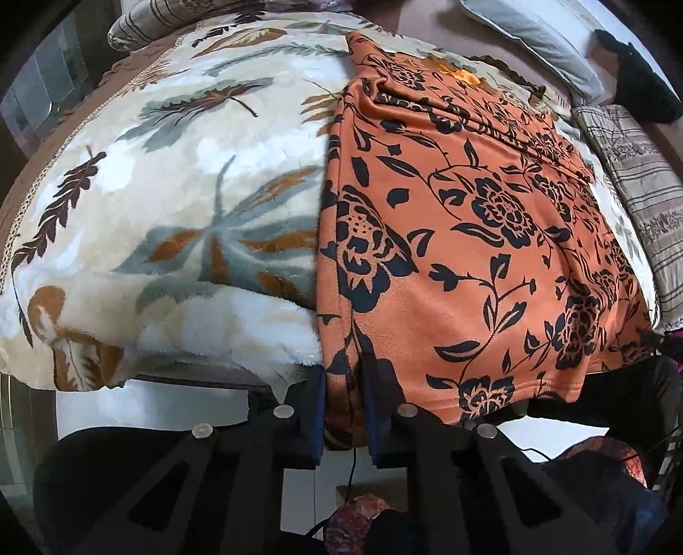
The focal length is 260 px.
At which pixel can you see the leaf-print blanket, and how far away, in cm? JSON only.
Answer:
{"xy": [179, 205], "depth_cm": 13.6}

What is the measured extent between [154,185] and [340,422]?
0.188 m

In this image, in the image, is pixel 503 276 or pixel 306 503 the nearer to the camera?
pixel 503 276

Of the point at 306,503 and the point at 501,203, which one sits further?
the point at 306,503

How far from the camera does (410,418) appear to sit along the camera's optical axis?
72 millimetres

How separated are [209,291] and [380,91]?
0.804 ft

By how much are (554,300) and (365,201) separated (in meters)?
0.177

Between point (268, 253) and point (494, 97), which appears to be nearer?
point (268, 253)

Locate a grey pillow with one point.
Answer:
[538,38]

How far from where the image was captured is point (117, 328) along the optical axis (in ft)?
0.301

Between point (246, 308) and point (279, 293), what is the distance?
0.023 metres

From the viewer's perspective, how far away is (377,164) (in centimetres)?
16.8

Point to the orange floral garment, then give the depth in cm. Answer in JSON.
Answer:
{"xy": [469, 238], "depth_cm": 16.1}

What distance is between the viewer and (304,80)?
216 mm

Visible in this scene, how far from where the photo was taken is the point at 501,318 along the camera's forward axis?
0.494 ft

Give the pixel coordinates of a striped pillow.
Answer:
[636,188]

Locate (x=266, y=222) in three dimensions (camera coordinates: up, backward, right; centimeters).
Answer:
(3.8, -13.4, -4.0)

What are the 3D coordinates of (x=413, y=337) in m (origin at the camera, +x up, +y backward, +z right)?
(-0.023, -0.136, 0.039)

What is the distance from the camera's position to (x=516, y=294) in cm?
15.7

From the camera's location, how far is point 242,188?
5.70 inches

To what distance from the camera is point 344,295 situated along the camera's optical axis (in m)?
0.121
